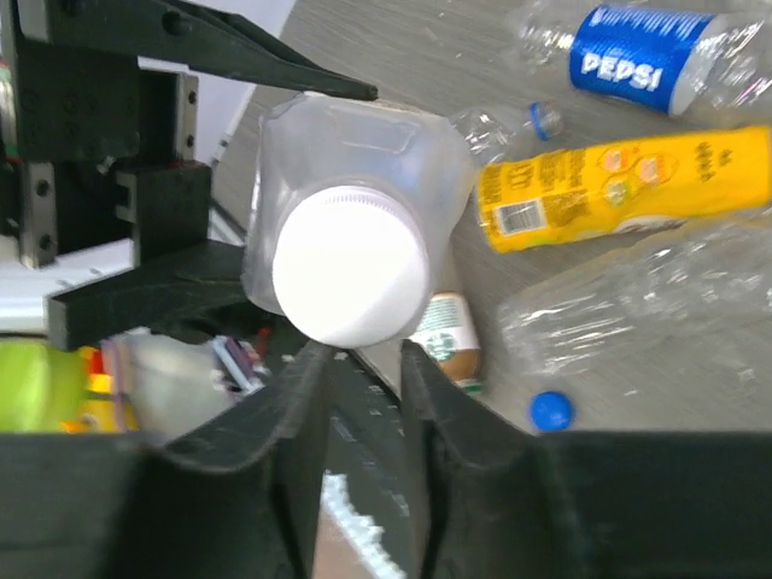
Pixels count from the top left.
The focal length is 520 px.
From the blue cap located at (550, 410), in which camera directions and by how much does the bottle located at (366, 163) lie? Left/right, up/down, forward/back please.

5.1 inches left, 4.9 inches up and 8.8 inches back

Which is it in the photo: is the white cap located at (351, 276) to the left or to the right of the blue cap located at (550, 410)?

Left

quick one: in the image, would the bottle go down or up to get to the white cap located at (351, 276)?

Down

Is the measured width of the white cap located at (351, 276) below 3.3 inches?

Yes

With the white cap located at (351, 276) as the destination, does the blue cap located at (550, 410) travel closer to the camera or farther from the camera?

Closer

